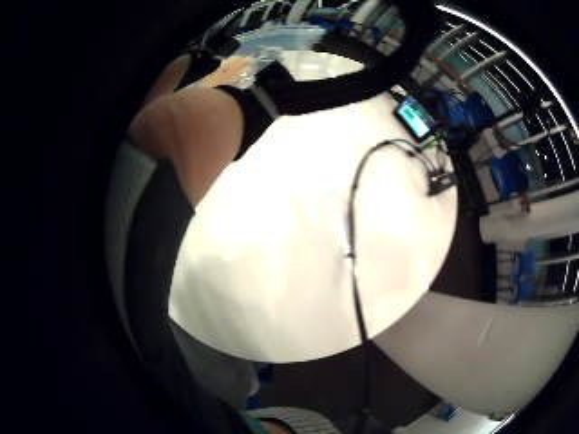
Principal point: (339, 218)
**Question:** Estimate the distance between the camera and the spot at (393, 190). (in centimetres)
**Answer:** roughly 27.0 cm

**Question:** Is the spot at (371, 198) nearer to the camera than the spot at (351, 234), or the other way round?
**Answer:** the spot at (351, 234)

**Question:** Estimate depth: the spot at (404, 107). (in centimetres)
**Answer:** roughly 30.8 cm

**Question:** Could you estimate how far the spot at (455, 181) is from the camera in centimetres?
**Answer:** roughly 27.3 cm

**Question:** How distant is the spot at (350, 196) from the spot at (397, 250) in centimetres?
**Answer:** roughly 12.5 cm

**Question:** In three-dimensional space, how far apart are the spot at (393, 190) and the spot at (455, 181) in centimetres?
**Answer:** roughly 17.3 cm

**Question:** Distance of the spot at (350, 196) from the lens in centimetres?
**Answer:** roughly 23.1 cm

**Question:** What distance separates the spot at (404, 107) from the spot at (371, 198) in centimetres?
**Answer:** roughly 30.6 cm

